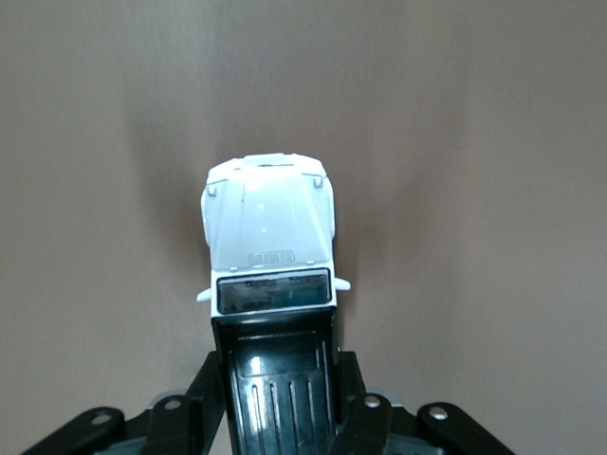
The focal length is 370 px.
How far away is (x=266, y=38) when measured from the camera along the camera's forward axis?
14.9 cm

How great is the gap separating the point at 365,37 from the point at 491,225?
10.4 cm

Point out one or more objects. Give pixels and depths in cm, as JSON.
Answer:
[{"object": "small white plastic jeep toy", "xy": [270, 243], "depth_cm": 14.0}]

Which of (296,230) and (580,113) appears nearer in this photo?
(296,230)

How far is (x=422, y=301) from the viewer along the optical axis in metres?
0.182

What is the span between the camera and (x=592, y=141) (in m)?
0.170

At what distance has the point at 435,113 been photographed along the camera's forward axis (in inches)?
6.35

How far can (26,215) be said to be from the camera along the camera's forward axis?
0.515 feet

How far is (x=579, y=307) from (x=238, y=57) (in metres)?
0.208

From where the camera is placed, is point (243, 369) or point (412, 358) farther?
point (412, 358)

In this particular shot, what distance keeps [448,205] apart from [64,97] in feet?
0.563

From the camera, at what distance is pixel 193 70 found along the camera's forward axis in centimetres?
14.9

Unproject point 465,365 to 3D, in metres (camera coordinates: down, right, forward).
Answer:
(0.071, 0.084, 0.193)

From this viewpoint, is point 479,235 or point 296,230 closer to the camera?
point 296,230

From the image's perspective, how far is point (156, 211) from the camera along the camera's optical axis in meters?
0.161

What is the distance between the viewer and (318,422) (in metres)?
0.138

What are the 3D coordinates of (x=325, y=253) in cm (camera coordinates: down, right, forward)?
(0.9, 0.7, 14.3)

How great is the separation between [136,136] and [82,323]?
0.091 metres
